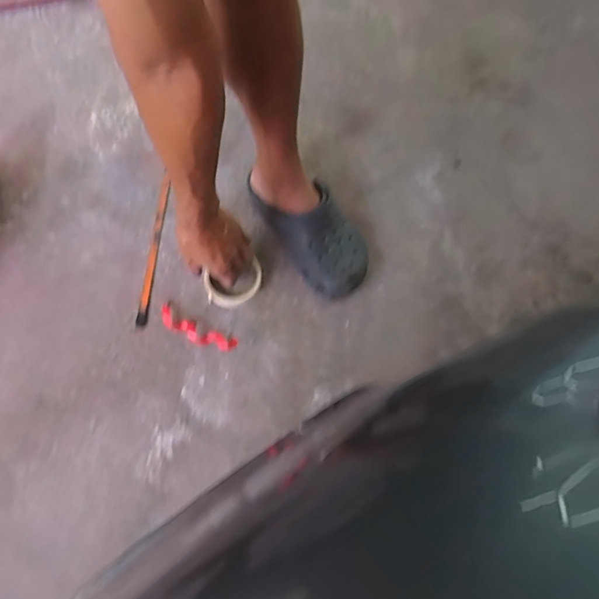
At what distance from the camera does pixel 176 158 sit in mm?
468

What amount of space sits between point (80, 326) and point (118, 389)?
121 millimetres

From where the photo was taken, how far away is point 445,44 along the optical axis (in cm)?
100.0

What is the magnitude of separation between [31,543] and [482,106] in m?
1.08

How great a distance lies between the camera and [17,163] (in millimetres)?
835

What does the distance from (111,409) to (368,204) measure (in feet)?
1.77

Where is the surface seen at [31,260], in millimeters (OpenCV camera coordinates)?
(-442, -65, 758)

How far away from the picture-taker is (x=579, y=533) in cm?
36.0

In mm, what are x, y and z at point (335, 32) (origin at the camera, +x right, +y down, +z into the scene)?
(79, -574, 987)

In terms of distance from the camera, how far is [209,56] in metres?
0.36

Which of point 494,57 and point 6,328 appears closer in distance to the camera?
point 6,328

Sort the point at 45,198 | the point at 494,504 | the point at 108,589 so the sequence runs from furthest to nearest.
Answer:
the point at 45,198
the point at 108,589
the point at 494,504

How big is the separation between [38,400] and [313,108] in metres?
0.70

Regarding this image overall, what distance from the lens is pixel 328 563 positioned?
60.0 cm

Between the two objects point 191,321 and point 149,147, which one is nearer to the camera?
point 191,321

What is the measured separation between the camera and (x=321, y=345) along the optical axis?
0.73m

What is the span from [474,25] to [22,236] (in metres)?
1.09

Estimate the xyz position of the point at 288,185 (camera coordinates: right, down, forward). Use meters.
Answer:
(-0.017, -0.167, 0.671)

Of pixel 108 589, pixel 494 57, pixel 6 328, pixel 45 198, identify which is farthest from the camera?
pixel 494 57

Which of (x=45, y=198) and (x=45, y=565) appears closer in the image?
(x=45, y=565)

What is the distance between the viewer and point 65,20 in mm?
973

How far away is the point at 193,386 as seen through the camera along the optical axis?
2.287ft

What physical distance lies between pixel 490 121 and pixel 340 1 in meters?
0.43
